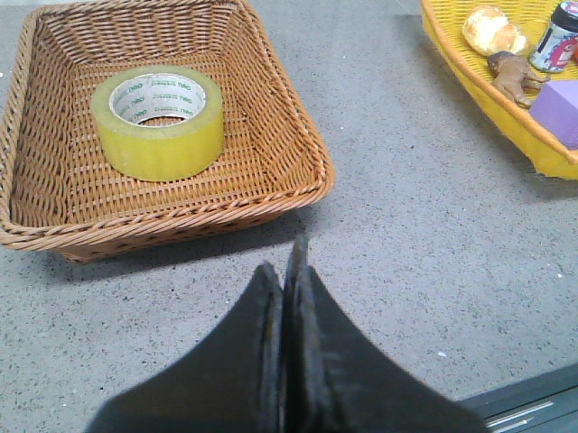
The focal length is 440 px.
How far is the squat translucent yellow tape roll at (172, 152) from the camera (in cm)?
35.6
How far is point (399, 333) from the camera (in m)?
0.325
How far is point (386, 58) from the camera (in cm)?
60.3
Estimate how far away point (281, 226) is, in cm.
38.5
